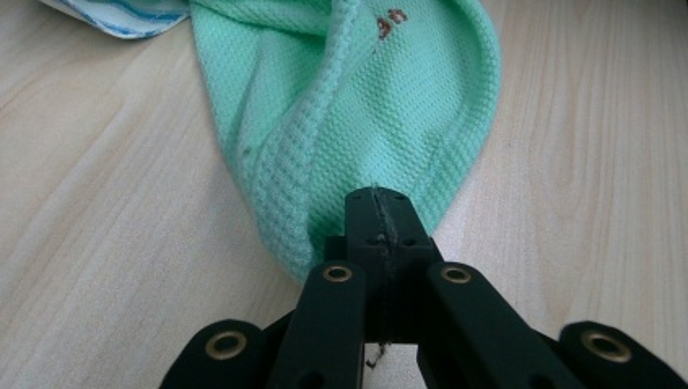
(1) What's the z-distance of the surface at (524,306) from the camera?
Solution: The camera is 4.6 inches from the surface at (524,306).
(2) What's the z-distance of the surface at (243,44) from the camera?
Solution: The camera is 4.7 inches from the surface at (243,44).
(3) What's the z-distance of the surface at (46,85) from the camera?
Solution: The camera is 4.5 inches from the surface at (46,85).
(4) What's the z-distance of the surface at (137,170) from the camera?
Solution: The camera is 4.3 inches from the surface at (137,170).
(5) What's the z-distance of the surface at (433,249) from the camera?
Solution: The camera is 3.0 inches from the surface at (433,249).
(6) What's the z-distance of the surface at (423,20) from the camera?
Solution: The camera is 5.9 inches from the surface at (423,20).
